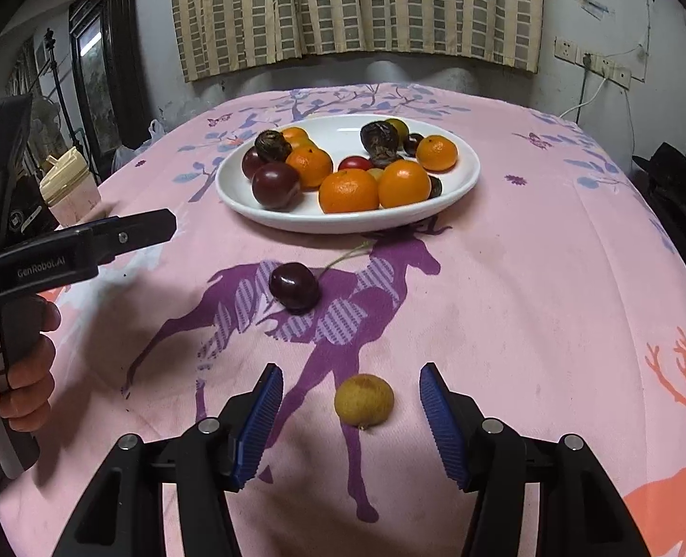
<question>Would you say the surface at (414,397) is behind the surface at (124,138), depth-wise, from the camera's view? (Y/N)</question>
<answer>N.</answer>
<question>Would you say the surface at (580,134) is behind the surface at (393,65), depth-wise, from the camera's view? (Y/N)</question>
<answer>N.</answer>
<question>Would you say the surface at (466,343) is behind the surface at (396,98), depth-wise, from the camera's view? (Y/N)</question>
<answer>N.</answer>
